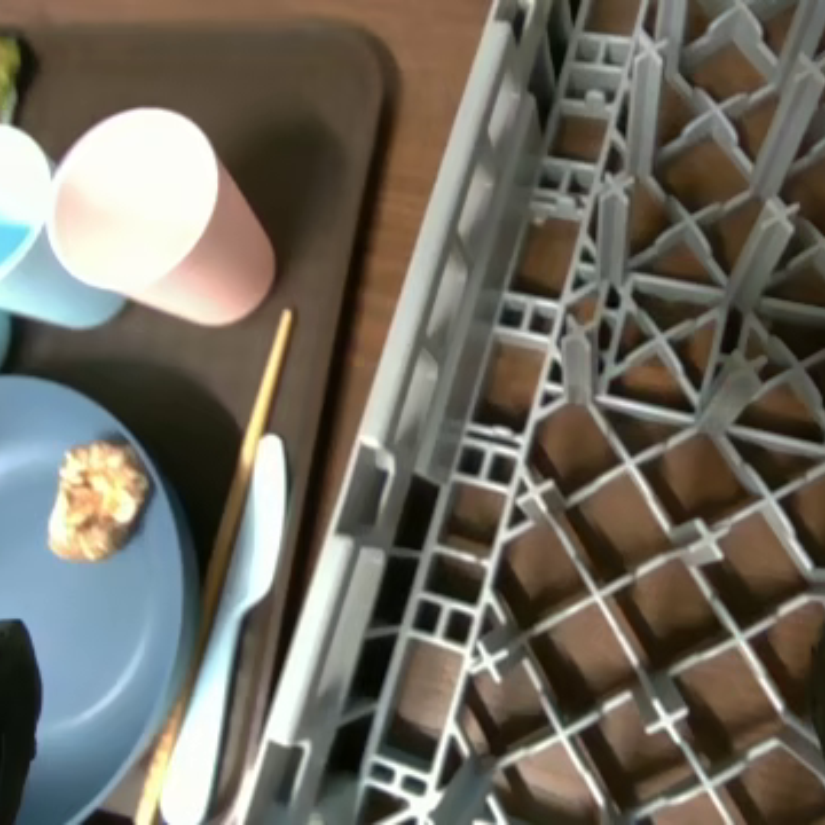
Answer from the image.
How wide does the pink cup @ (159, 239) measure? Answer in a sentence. That'd be about 74 millimetres.
